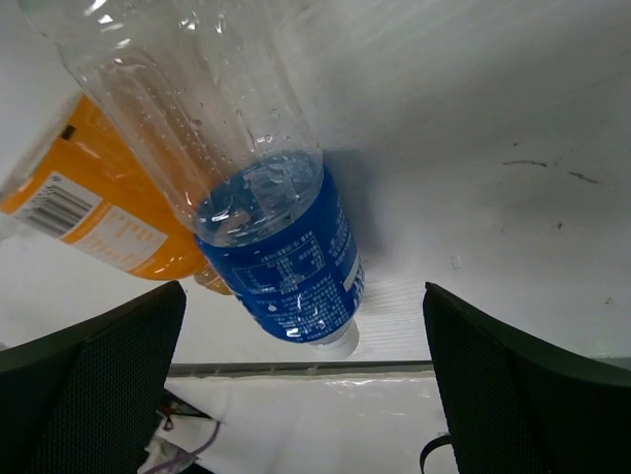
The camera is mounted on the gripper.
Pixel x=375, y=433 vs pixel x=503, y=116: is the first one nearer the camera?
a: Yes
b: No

b

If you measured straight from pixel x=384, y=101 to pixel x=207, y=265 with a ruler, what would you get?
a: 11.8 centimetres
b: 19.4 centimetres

a

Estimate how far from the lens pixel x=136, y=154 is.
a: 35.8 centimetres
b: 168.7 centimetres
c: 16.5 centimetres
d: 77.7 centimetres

c

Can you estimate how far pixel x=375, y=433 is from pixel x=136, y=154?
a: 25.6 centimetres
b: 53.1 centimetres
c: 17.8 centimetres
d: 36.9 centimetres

d

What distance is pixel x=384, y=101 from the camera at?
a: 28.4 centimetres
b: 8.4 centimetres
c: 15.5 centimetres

c

